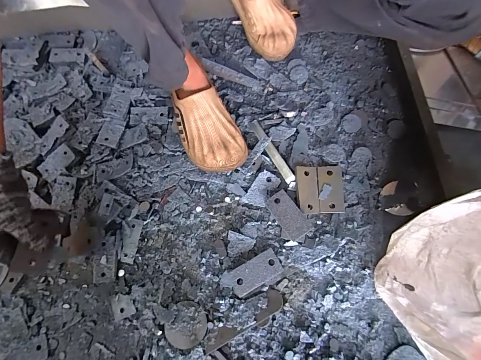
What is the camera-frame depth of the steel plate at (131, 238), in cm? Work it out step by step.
Edges: (134, 218), (122, 262)
Real span parallel to the image plane ≈ 9.2 cm
Span in pixels = √((134 − 122)² + (262 − 218)²) = 46 px
Focal length ≈ 250 px
Depth = focal length × real span / span in pixels = 250 × 9.2 / 46 = 50.0 cm
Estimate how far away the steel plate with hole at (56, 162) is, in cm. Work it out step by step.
Edges: (42, 176), (71, 150)
Real span parallel to the image plane ≈ 8.6 cm
Span in pixels = √((71 − 42)² + (176 − 150)²) = 39 px
Depth = focal length × real span / span in pixels = 250 × 8.6 / 39 = 55.1 cm
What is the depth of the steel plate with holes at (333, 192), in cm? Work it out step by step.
Edges: (329, 166), (332, 213)
Real span parallel to the image plane ≈ 9.9 cm
Span in pixels = √((332 − 329)² + (213 − 166)²) = 47 px
Depth = focal length × real span / span in pixels = 250 × 9.9 / 47 = 52.7 cm
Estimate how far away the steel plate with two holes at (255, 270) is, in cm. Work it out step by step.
Edges: (222, 286), (277, 257)
Real span parallel to the image plane ≈ 11.9 cm
Span in pixels = √((277 − 222)² + (286 − 257)²) = 62 px
Depth = focal length × real span / span in pixels = 250 × 11.9 / 62 = 48.0 cm
